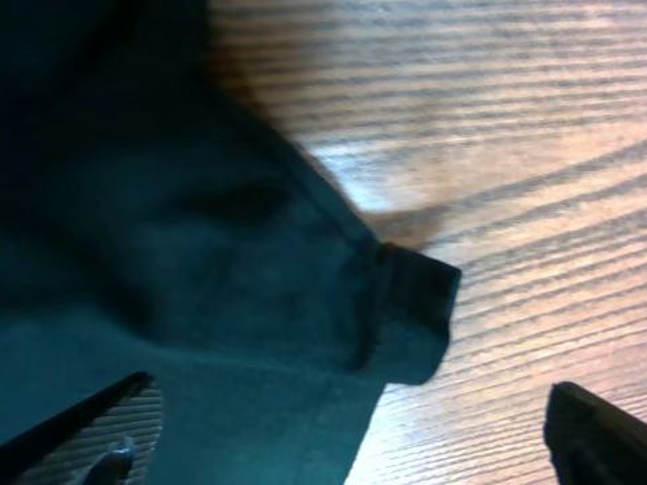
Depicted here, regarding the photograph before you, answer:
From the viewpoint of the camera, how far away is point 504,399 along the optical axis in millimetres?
160

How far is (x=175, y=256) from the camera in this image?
0.107m

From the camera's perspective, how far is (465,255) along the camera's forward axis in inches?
4.80

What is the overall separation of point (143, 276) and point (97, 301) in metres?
0.013

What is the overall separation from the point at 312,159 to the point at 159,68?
35mm

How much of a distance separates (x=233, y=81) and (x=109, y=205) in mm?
38

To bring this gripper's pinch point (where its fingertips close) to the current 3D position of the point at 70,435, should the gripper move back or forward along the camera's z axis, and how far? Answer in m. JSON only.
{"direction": "back", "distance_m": 0.025}

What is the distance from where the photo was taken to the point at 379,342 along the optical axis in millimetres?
105

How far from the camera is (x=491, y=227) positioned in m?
0.118

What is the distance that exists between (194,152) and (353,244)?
43 millimetres

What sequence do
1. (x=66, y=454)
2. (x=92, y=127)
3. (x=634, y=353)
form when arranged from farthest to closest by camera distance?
(x=634, y=353)
(x=92, y=127)
(x=66, y=454)

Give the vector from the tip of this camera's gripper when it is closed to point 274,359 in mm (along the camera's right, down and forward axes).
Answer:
(-20, -2, 26)

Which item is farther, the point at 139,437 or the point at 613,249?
the point at 613,249

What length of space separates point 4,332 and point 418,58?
0.380 ft

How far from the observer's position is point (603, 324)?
5.81 inches

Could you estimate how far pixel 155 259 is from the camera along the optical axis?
4.17 inches

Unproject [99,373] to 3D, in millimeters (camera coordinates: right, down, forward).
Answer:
(-60, 35, 122)

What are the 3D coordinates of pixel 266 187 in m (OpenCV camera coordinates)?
(-0.013, -0.012, 0.101)

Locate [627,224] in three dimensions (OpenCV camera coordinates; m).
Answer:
(0.092, -0.006, 0.126)

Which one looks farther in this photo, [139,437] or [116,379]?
[116,379]

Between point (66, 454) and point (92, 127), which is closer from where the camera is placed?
point (66, 454)

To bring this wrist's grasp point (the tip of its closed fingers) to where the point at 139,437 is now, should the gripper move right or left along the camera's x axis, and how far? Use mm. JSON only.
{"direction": "left", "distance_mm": 43}

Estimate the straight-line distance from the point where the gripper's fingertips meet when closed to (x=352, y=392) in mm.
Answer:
50

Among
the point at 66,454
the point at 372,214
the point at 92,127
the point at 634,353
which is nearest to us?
the point at 66,454

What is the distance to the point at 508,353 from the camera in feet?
0.483

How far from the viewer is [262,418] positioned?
0.142 metres

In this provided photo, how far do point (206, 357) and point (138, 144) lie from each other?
0.058 meters
